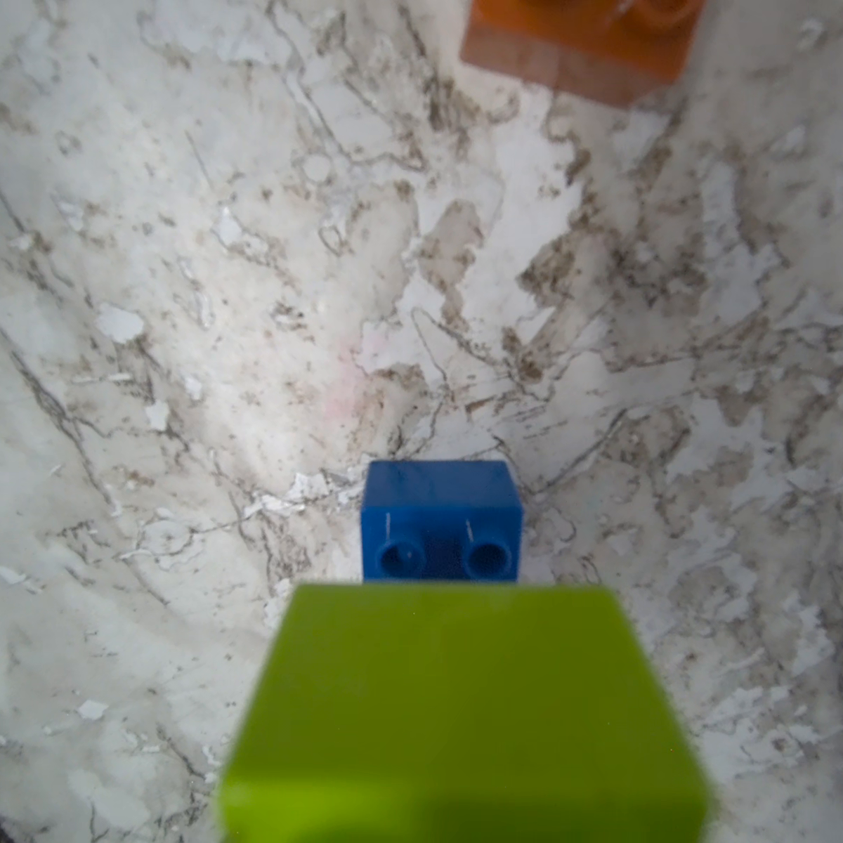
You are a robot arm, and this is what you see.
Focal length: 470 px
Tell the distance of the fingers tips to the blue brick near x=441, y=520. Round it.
Right now, the blue brick near x=441, y=520 is 3 centimeters from the gripper tips.
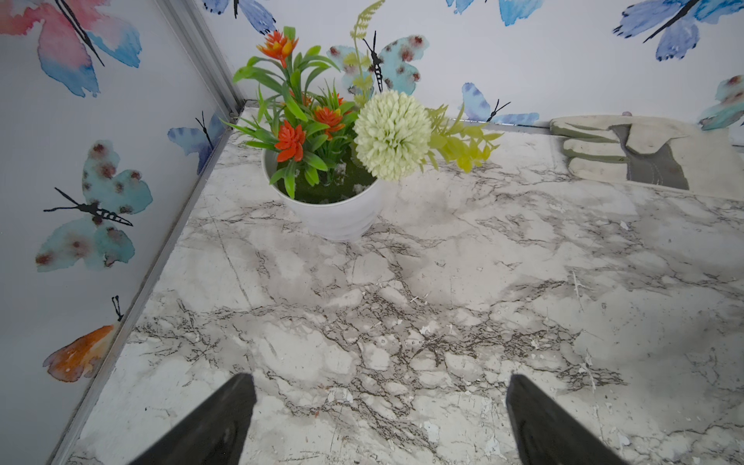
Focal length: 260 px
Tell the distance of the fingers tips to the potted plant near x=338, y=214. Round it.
Right now, the potted plant near x=338, y=214 is 17 centimeters from the gripper tips.
